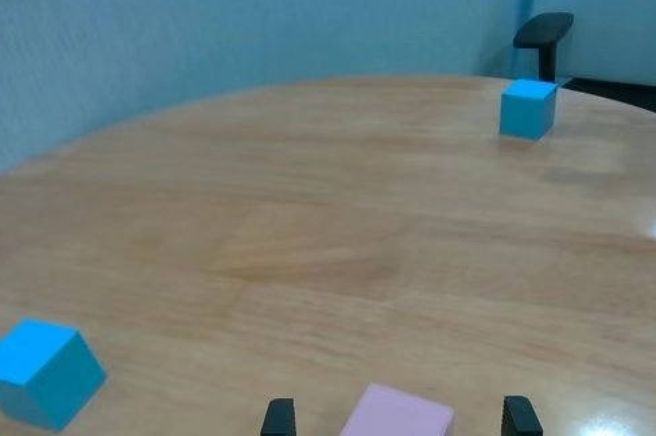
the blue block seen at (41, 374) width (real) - 43 millimeters
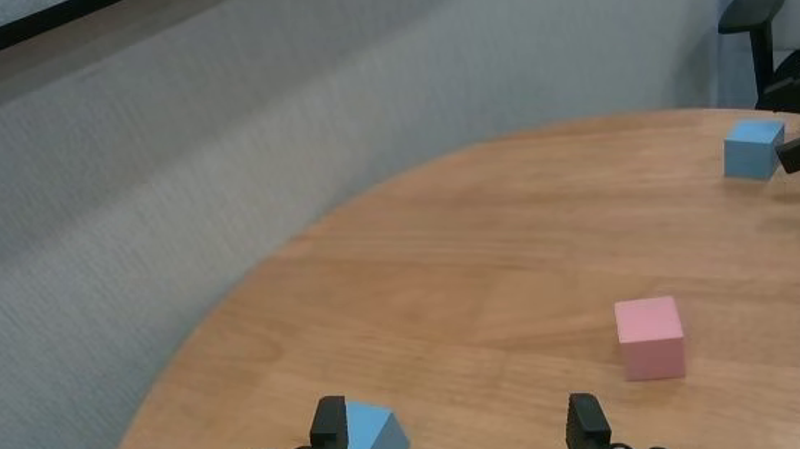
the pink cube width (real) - 29 millimeters
